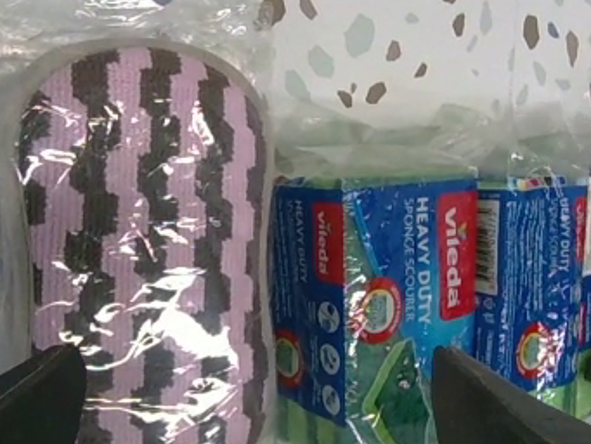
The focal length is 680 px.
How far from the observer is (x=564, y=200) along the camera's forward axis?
292 mm

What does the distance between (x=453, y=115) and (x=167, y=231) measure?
0.200 m

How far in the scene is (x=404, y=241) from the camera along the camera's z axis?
25.5cm

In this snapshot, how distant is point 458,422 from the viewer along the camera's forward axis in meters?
0.123

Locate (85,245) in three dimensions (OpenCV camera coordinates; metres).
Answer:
(-0.060, 0.007, 0.195)

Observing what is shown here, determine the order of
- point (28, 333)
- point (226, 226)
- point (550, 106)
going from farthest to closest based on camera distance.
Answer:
point (550, 106) > point (226, 226) > point (28, 333)

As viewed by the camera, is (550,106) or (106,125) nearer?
(106,125)

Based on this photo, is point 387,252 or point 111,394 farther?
point 387,252

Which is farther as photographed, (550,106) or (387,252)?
(550,106)

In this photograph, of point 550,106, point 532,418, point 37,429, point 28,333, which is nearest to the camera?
point 532,418

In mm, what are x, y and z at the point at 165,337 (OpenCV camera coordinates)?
(-41, 36, 211)

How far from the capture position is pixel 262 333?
23.6 centimetres

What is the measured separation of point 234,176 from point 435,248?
0.293 feet

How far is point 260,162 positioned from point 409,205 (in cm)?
6.1

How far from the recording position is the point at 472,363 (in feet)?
0.421

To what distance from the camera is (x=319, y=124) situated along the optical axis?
30.8 centimetres

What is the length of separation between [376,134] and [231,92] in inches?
4.74

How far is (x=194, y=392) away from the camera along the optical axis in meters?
0.218

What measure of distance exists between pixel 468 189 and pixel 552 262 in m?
0.054

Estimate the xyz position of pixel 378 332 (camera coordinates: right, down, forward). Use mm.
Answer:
(31, 41, 252)

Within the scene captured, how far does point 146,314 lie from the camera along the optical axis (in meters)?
0.207

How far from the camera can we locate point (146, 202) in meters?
0.204

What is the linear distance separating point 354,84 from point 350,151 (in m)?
0.031
